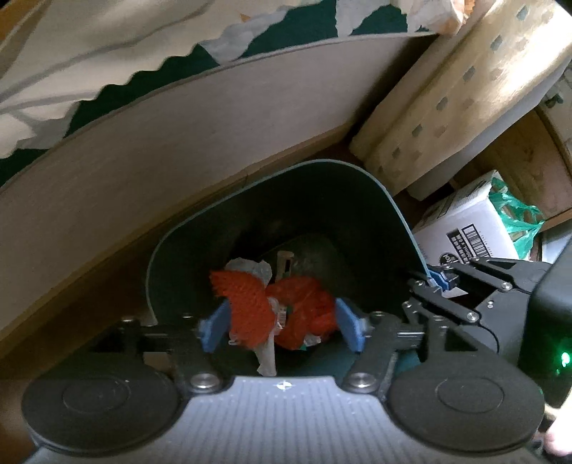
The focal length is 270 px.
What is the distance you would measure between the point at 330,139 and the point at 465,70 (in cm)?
37.0

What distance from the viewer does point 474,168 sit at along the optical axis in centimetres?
49.0

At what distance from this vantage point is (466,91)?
0.956 feet

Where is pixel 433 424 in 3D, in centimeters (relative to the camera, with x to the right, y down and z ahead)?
(3.0, 3.9, 4.0)

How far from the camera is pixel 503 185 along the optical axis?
44.5cm

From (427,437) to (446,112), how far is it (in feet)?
1.485

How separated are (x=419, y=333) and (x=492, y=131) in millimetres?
511

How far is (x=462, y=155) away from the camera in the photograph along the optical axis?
45.7 centimetres

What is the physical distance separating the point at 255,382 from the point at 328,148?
2.126ft

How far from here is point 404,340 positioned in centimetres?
8.7

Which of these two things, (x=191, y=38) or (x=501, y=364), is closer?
(x=501, y=364)

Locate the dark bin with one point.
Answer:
(386, 200)

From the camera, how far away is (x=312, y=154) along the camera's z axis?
24.90 inches

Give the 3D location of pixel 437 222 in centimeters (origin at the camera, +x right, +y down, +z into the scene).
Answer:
(30.0, -3.3, 48.2)

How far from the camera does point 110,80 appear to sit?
0.289 ft

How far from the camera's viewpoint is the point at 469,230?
42.1 cm

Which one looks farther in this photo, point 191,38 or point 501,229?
point 501,229

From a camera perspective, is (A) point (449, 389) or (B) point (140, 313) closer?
(A) point (449, 389)
